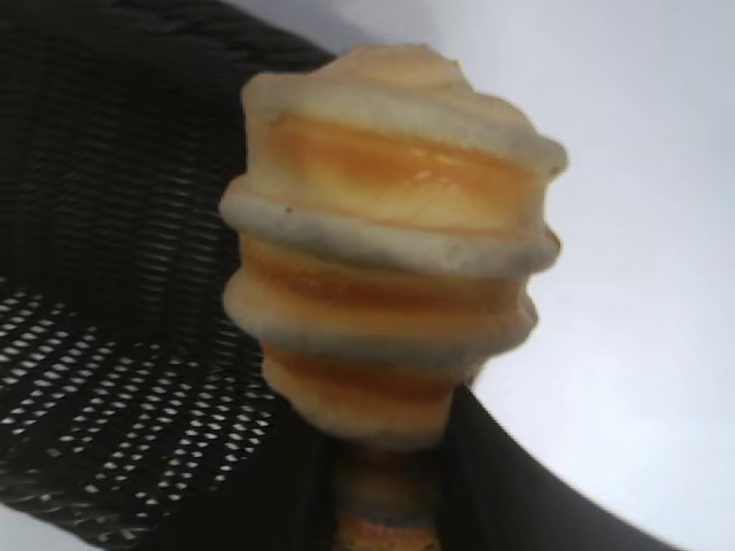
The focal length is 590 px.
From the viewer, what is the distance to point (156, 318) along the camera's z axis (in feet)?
0.989

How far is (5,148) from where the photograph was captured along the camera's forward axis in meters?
0.284

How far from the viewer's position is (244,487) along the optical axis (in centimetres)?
7.6

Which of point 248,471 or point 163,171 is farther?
point 163,171

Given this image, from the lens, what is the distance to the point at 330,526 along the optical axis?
9.5 cm

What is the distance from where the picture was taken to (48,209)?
304 millimetres

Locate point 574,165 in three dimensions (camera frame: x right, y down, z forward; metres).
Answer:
(0.099, -0.047, 0.288)

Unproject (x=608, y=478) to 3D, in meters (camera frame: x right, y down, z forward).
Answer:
(0.119, 0.109, 0.299)

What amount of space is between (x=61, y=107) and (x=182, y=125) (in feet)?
0.189

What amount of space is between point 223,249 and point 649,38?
230 millimetres

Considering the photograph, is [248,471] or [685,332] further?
[685,332]

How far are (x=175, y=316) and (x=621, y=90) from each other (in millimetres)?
246

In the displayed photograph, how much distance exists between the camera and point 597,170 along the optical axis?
0.288m

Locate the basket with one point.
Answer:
(103, 380)

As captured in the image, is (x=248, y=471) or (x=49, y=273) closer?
(x=248, y=471)

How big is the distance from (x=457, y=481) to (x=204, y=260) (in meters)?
0.238

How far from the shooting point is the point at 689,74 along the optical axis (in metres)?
0.281

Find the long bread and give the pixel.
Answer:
[392, 263]

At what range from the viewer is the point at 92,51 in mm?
289
